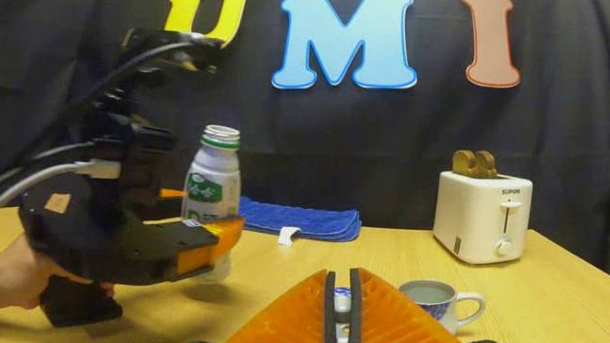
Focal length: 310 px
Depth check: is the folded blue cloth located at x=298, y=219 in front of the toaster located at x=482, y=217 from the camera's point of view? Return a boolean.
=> False
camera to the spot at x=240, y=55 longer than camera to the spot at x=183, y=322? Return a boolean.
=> True
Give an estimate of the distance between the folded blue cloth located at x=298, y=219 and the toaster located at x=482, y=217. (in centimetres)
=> 40.1 cm.
